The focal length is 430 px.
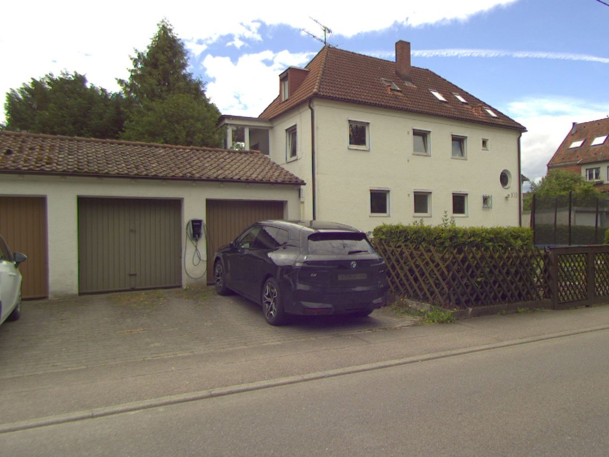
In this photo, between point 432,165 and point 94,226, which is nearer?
point 94,226

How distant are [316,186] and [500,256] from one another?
10.4m

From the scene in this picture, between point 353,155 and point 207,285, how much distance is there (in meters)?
10.5

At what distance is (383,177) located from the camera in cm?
1957

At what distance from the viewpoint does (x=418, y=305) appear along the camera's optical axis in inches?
318

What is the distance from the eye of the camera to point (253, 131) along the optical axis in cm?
2380

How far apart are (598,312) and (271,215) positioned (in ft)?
25.9

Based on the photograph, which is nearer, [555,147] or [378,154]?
[378,154]

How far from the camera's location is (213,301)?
883 centimetres

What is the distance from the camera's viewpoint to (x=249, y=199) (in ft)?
38.6

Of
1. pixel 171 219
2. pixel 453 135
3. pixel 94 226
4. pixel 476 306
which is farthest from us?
pixel 453 135

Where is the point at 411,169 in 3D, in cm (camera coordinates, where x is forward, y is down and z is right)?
(2040, -268, 511)

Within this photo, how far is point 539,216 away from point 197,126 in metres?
20.5

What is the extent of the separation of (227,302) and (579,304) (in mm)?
7561

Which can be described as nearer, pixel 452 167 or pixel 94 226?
pixel 94 226

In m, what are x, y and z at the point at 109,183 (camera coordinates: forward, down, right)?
(9.91, -0.97, -4.37)

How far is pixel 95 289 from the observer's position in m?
9.97

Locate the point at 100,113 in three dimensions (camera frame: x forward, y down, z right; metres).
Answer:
(18.78, -4.69, -8.64)

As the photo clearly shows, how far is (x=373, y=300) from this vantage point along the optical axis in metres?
7.00

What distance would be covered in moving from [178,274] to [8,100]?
14389 mm

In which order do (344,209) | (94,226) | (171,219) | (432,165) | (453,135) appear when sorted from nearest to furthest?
(94,226), (171,219), (344,209), (432,165), (453,135)

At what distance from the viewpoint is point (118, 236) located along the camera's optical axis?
1023 cm

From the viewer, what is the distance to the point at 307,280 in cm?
661
